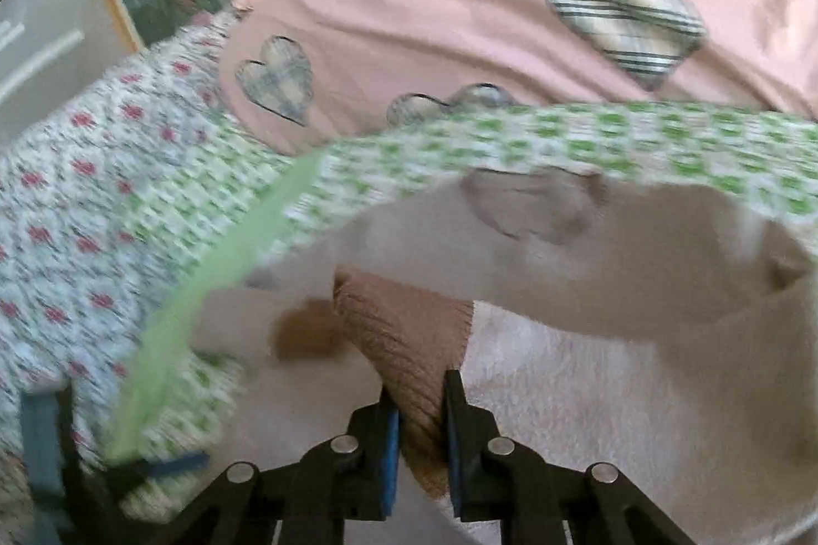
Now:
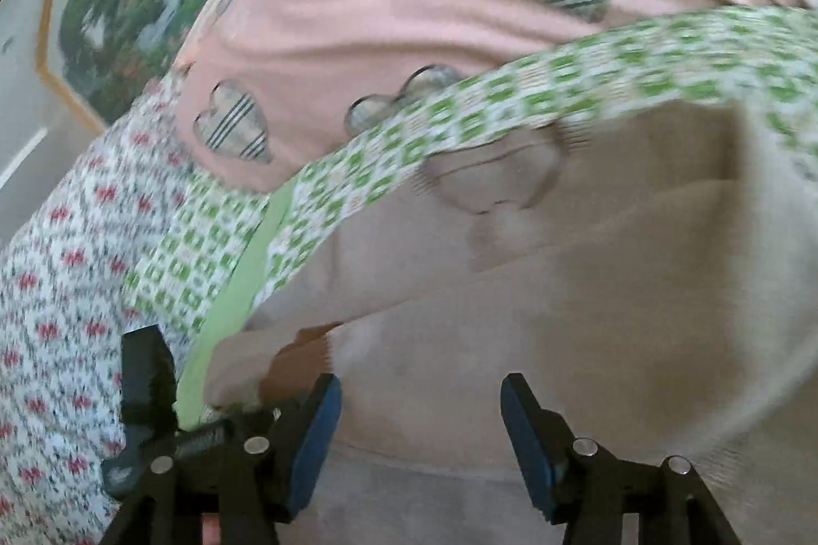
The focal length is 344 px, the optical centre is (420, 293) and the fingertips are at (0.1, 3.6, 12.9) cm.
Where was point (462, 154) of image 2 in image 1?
[504, 177]
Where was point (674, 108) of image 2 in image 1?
[700, 193]
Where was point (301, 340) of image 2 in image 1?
[305, 308]
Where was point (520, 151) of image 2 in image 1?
[557, 190]
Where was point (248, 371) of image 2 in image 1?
[241, 326]
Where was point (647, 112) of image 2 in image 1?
[679, 190]
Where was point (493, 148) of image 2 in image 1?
[533, 180]
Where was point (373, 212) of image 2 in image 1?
[406, 205]
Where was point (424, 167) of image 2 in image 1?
[468, 179]
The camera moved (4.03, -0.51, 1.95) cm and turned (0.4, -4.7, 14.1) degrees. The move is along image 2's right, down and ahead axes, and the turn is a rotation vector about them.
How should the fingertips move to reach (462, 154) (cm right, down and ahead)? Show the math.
In image 1: (504, 177)
Lens distortion: small
Corrected for the turn = (504, 177) rotated by (-0.4, 4.7, -14.1) degrees = (503, 157)
Disparity in x = 503 - 462 = 41 px
Pixels from centre = 503 - 420 = 83 px
Depth = (focal length * move right - pixels from centre * move ahead) / disparity = (344 * 4.03 - 83 * 1.95) / 41 = (1386.32 - 161.85) / 41 = 1224.47 / 41 = 29.9 cm
Right of the camera ≈ 3.9 cm
Down from the camera ≈ -13.0 cm
Offset = (right, down, depth) - fingertips = (3.9, -13.0, 29.9) - (0.1, 3.6, 12.9) = (3.8, -16.6, 17.0) cm
Would closing now pinch that exact spot? no
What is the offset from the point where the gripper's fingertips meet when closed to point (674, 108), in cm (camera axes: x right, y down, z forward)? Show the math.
In image 1: (700, 193)
Lens distortion: too large to triangulate
Estimated depth ≈ 17.3 cm
Right of the camera ≈ 18.8 cm
Down from the camera ≈ -13.7 cm
Offset = (right, down, depth) - fingertips = (18.8, -13.7, 17.3) - (0.1, 3.6, 12.9) = (18.7, -17.3, 4.4) cm
Would closing now pinch that exact spot? no
